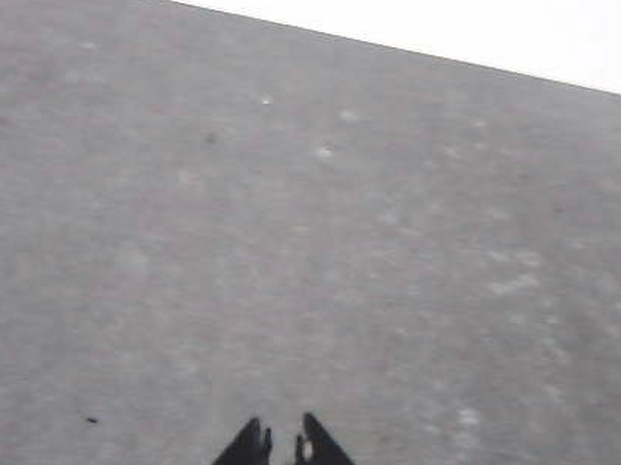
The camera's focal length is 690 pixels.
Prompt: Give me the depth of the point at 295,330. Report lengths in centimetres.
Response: Approx. 31.7 centimetres

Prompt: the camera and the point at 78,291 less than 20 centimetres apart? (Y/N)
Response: N

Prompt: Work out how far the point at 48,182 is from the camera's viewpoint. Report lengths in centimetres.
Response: Approx. 37.6 centimetres

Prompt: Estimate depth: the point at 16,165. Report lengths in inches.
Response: Approx. 15.1 inches

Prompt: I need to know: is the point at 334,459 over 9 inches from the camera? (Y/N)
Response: N

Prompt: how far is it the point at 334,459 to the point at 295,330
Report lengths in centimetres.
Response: Approx. 21.1 centimetres

